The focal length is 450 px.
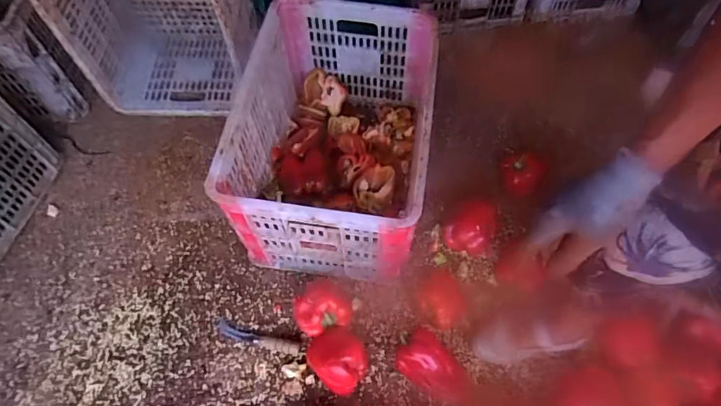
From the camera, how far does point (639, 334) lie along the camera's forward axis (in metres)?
0.864

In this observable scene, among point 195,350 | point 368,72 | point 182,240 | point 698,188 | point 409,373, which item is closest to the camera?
point 698,188

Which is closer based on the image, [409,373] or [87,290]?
[409,373]

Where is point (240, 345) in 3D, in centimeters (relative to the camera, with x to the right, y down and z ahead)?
(-24.3, 29.2, 91.7)

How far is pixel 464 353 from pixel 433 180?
41.5 cm

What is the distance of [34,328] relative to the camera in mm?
946

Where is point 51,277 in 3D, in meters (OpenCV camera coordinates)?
(-0.661, 0.162, 0.998)

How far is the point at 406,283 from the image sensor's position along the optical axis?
0.971 m

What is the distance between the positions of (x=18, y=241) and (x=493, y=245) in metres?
1.067

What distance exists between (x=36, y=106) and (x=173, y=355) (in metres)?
0.726

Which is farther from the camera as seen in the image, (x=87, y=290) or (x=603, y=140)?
(x=603, y=140)

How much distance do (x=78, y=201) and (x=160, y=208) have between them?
19.2cm

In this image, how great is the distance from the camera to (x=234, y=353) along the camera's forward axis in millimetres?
911

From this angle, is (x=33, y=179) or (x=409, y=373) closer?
(x=409, y=373)

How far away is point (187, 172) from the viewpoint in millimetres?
1134

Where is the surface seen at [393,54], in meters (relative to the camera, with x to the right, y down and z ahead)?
(0.081, -0.352, 1.082)

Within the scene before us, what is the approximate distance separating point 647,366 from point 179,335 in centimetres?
94.2

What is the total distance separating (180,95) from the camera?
1253 mm

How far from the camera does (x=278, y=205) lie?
28.63 inches

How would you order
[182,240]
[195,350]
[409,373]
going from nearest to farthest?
[409,373] < [195,350] < [182,240]

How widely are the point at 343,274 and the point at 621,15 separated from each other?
120.9 centimetres

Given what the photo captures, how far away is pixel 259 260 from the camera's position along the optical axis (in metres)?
0.987

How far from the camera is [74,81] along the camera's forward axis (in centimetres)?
117.1
